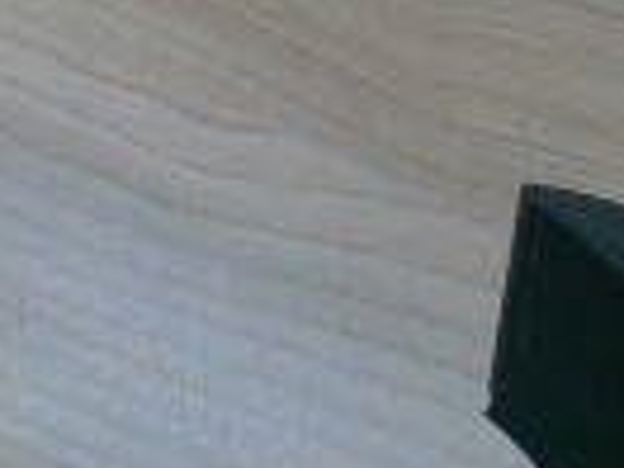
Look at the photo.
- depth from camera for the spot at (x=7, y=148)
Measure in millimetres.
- 183mm
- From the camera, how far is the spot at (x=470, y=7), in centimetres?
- 21.3cm
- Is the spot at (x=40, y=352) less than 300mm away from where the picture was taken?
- yes
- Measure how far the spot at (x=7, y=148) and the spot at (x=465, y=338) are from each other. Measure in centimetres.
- 8.7cm
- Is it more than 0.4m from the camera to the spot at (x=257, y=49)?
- no
